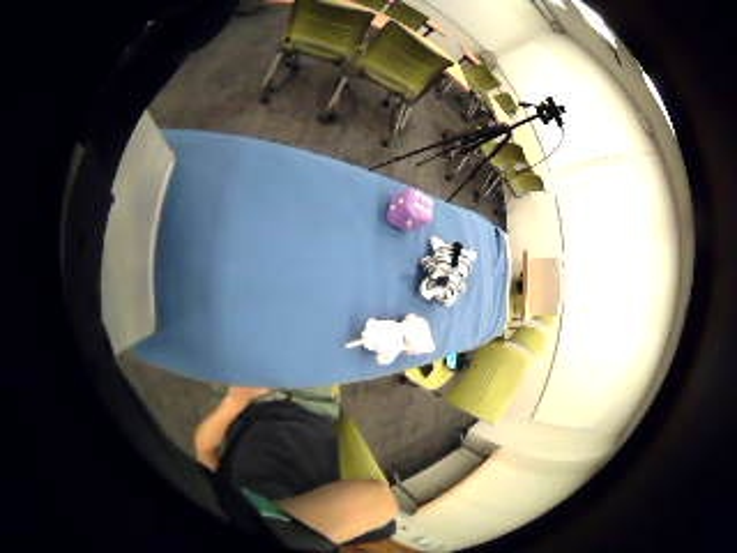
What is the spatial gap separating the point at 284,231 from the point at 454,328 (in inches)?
20.52

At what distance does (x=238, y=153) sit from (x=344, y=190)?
22.6cm

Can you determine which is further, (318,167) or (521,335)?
(521,335)

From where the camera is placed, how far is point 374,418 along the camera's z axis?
1.271m

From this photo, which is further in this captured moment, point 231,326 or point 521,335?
point 521,335

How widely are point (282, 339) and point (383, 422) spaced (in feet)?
5.769

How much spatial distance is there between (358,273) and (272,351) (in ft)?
0.708

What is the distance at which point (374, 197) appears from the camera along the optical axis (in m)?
0.368

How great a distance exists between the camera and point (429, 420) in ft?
5.111

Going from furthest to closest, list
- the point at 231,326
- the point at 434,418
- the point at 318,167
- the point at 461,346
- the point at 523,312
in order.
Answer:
the point at 434,418 → the point at 523,312 → the point at 461,346 → the point at 318,167 → the point at 231,326

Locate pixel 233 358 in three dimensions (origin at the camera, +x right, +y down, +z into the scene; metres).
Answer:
(-0.241, 0.158, 0.220)

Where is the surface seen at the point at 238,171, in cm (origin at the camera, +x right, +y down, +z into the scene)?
(-24.3, -17.0, 23.3)

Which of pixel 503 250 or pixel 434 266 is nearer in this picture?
pixel 434 266

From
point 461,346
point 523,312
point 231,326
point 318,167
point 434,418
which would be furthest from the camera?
point 434,418

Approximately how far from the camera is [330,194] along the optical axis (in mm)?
320

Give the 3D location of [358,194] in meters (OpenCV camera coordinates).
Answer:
(-0.034, -0.151, 0.350)

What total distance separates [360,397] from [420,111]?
2888 millimetres

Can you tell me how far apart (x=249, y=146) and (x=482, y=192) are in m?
2.423

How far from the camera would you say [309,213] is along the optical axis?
11.78 inches

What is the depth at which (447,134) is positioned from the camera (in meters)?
1.595

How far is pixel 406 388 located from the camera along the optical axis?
138.9 cm

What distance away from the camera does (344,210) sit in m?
0.334

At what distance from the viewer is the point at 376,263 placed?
1.195ft
